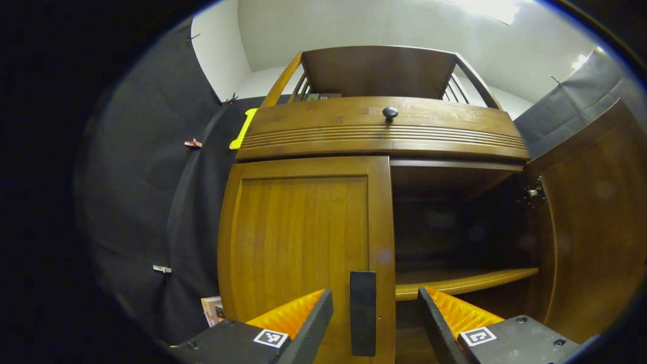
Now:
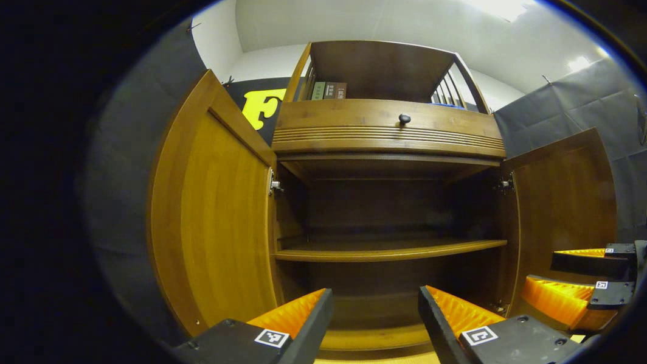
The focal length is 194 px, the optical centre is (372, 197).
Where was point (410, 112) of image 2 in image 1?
[399, 108]
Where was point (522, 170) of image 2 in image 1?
[553, 171]
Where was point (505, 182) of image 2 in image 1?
[532, 192]
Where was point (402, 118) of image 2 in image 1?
[388, 113]
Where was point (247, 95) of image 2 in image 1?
[248, 112]
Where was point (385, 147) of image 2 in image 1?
[367, 149]
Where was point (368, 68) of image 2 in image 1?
[366, 78]
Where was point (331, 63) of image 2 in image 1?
[327, 72]
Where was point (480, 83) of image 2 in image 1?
[490, 95]
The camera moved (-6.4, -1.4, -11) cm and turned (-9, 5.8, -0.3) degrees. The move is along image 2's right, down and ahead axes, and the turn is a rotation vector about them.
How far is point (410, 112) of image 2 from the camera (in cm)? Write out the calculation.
Match in image 1: (399, 108)
Lens distortion: too large to triangulate
Estimated depth ≈ 40.5 cm
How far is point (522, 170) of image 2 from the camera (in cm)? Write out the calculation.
Match in image 1: (553, 171)
Lens distortion: too large to triangulate
Estimated depth ≈ 34.8 cm
